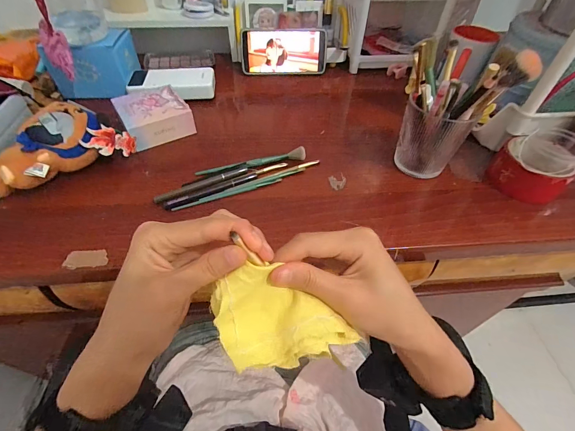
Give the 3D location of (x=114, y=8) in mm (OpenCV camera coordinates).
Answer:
(-337, -403, 582)

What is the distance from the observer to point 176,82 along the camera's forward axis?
49.5 centimetres

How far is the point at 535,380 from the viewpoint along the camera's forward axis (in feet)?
3.29

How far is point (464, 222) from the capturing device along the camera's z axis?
387 mm

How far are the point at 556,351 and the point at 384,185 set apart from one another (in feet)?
3.65

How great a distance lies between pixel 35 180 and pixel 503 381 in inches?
53.85

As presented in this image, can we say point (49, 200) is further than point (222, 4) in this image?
No

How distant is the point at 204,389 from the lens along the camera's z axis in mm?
394

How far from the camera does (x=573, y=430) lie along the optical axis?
0.91 meters

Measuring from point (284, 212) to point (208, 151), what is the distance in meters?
0.21

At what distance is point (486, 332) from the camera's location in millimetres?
1062

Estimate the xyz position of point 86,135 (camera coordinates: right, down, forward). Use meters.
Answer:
(-0.254, -0.101, 0.378)

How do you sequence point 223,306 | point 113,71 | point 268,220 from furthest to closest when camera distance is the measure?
point 113,71
point 268,220
point 223,306

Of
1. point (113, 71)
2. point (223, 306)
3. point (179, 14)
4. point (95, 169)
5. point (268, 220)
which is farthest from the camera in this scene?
point (179, 14)

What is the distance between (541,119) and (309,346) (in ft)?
1.44

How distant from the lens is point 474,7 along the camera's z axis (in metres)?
0.56

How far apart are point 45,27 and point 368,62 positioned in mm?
544

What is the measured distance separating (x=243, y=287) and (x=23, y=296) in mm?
374

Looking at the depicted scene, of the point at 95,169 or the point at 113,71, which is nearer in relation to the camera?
the point at 95,169

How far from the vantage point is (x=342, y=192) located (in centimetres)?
40.5

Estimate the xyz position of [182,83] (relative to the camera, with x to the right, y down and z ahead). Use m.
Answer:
(-0.174, -0.218, 0.495)

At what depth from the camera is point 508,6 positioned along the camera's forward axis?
2.357ft

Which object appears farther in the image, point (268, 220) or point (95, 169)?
point (95, 169)
